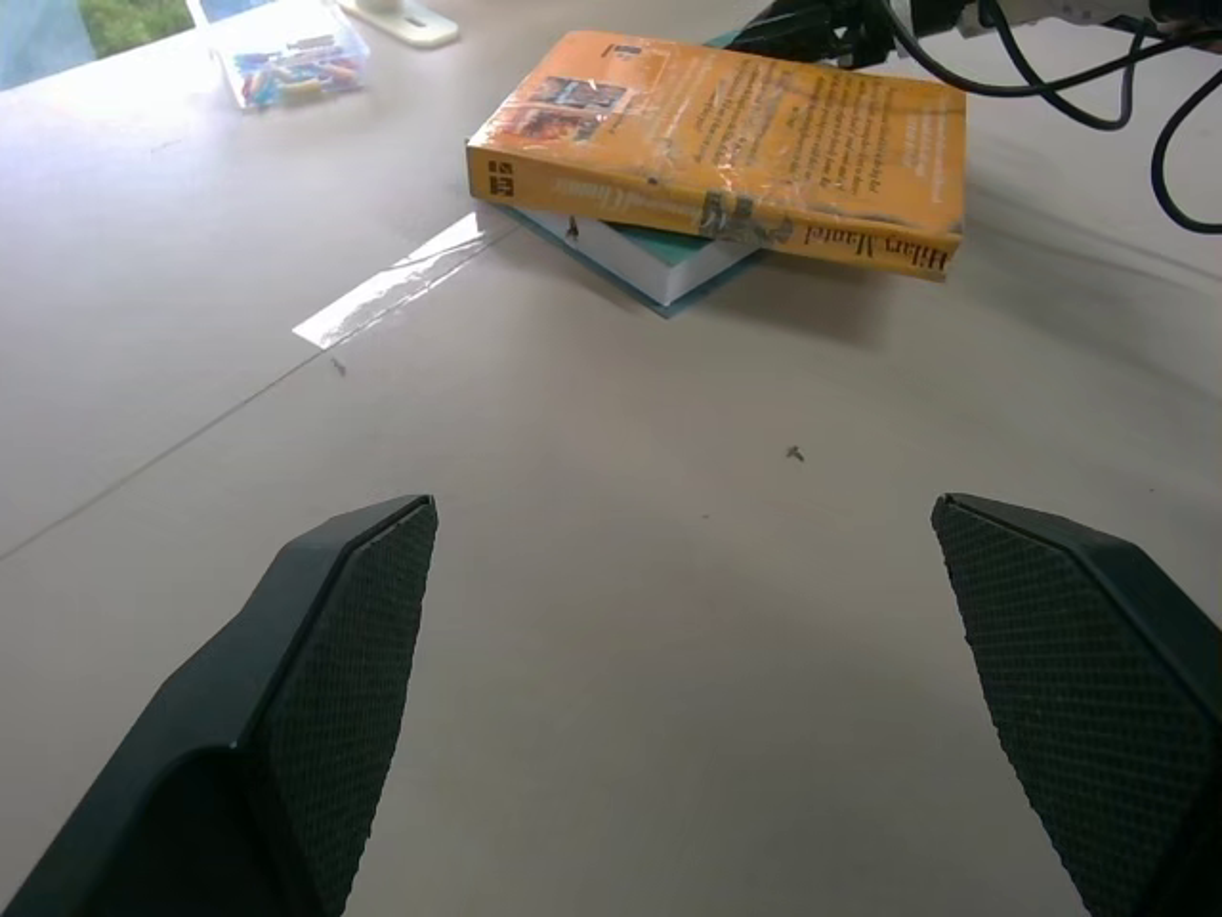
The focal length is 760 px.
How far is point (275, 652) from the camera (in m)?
0.062
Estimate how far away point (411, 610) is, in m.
0.092
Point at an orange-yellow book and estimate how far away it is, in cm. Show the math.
Location: (812, 161)
Endpoints: (500, 105), (963, 186)
Size in the image = sqrt((963 - 500)^2 + (186 - 105)^2) = 470 px
Real size: about 23.0 cm
Distance = focal length * real size / size in the image = 760 * 23.0 / 470 = 37.2 cm
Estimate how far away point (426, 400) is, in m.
0.314
